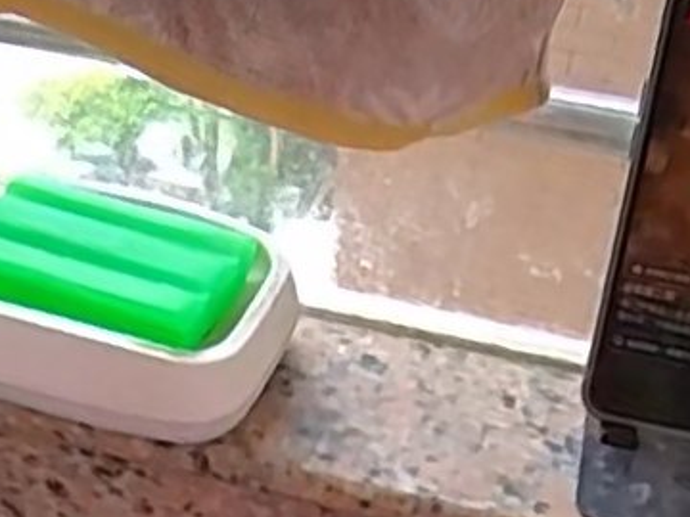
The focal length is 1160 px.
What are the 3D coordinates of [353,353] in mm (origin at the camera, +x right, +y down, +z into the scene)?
(3, 38, 468)

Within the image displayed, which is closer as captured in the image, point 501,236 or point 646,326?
point 646,326

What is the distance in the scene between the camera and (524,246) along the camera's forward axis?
0.450m

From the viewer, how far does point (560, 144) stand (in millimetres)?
424

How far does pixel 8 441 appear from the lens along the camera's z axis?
0.450 metres

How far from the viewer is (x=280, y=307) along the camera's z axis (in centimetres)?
43.5

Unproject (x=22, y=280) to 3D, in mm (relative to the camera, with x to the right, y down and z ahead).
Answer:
(-115, 8, 414)

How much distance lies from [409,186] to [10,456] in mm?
187

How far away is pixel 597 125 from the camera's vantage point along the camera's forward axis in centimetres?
41.9

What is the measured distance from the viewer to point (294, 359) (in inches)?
18.12

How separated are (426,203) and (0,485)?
0.667 feet

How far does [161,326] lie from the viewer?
1.312ft

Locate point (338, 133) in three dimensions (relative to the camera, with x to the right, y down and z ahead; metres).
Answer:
(-0.002, -0.041, 0.383)

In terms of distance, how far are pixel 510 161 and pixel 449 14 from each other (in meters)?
0.098

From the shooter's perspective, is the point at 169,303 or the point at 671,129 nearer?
the point at 671,129

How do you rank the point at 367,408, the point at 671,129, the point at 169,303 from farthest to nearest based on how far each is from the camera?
the point at 367,408, the point at 169,303, the point at 671,129

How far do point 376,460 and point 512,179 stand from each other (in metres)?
0.116

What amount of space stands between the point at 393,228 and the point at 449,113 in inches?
3.54

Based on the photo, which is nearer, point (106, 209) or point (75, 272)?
point (75, 272)

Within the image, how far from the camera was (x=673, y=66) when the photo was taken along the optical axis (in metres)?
0.364

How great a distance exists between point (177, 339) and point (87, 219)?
0.248ft

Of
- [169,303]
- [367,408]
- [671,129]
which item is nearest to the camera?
[671,129]

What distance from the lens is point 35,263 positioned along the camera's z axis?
0.412 metres
